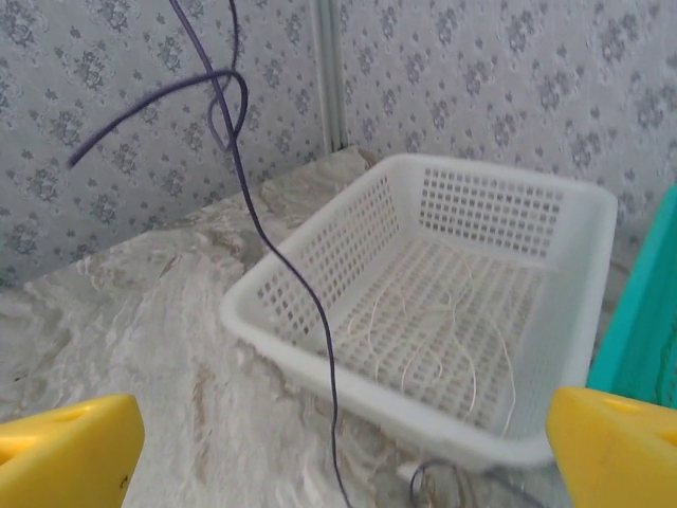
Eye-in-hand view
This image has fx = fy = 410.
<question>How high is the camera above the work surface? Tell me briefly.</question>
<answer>It's 32.9 cm up.</answer>
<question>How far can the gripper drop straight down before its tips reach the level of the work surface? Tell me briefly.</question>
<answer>The tips are 24.5 cm up.</answer>
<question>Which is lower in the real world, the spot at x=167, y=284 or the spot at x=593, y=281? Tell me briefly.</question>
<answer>The spot at x=167, y=284 is lower.</answer>
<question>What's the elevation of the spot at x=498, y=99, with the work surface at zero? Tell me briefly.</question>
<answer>Its height is 13.9 cm.</answer>
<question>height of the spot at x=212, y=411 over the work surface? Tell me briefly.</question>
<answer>Its height is 0.0 cm.</answer>
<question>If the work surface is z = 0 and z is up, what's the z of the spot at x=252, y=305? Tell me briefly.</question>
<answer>Its height is 8.9 cm.</answer>
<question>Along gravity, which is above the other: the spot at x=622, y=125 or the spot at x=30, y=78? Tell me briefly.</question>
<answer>The spot at x=30, y=78 is higher.</answer>
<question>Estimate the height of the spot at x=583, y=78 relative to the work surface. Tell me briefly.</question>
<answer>Its height is 18.2 cm.</answer>
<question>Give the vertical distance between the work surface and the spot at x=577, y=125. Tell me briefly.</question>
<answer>It's 12.5 cm up.</answer>
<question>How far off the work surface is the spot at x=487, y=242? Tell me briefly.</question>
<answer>It's 2.0 cm up.</answer>
